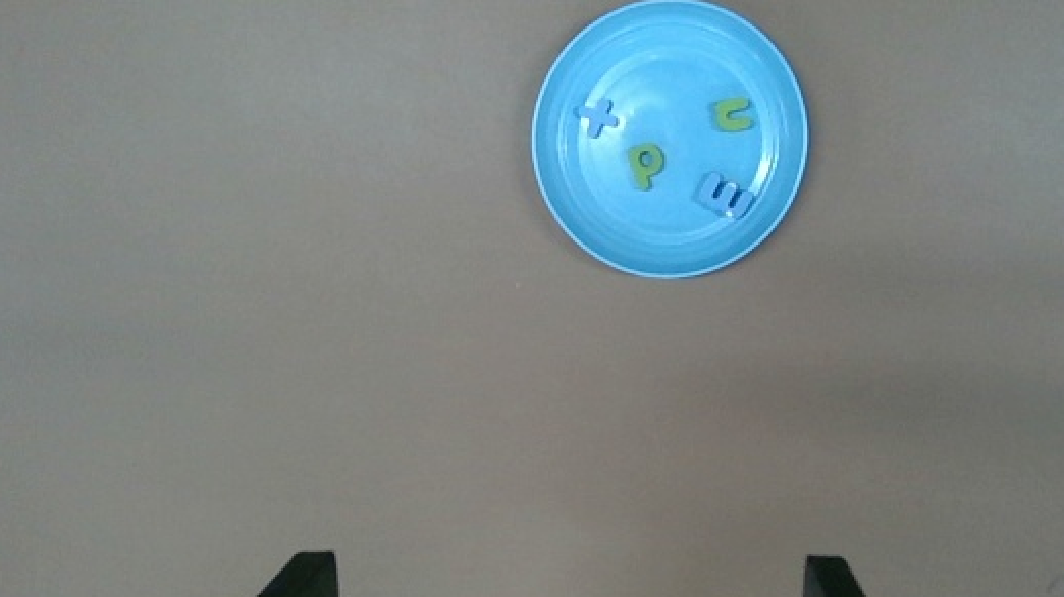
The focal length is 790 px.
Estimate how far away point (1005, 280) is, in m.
0.602
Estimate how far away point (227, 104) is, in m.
0.604
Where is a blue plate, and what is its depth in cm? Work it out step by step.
Pixel: (669, 121)
Opposite edges: (535, 137), (806, 137)
Apparent size = 806 - 535 = 271 px
Actual size ≈ 19.7 cm
Distance = focal length × actual size / apparent size = 790 × 19.7 / 271 = 57.4 cm
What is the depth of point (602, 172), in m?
0.596
